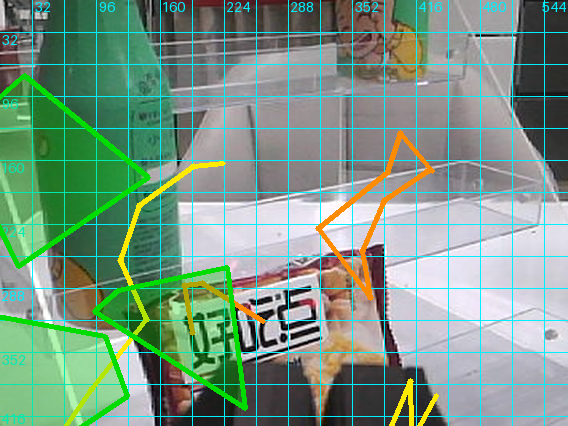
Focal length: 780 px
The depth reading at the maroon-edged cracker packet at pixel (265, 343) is 14.6 inches.
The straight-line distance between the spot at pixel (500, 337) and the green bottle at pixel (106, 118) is 14.4 inches.
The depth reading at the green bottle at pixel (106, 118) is 14.2 inches.
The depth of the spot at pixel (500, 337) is 23.4 inches.
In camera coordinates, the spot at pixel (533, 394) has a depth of 20.1 inches.
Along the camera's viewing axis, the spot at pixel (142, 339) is 13.8 inches out.
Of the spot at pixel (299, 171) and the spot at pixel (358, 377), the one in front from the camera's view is the spot at pixel (358, 377).
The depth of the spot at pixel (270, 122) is 43.8 inches.
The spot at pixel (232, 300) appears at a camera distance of 14.4 inches.
